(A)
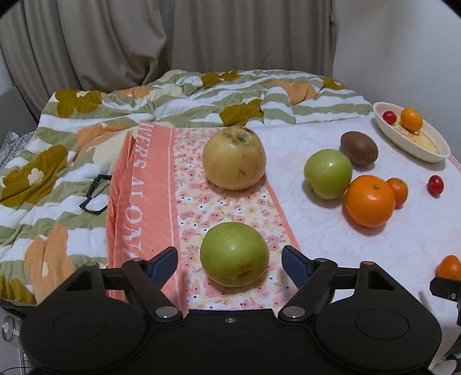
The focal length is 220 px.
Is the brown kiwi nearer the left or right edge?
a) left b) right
b
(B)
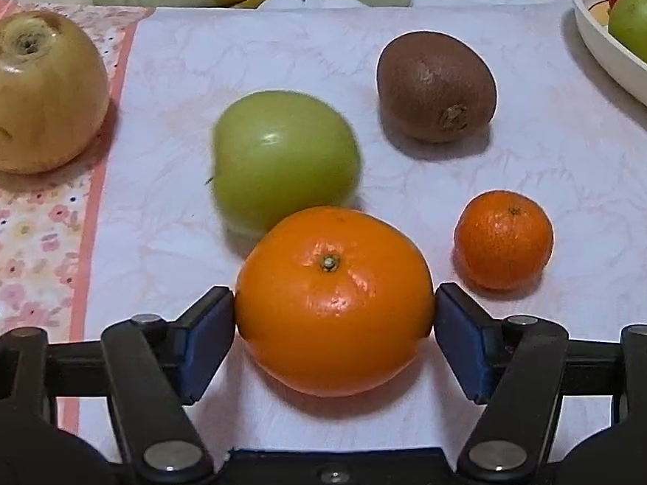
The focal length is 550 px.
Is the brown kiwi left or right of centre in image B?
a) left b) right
b
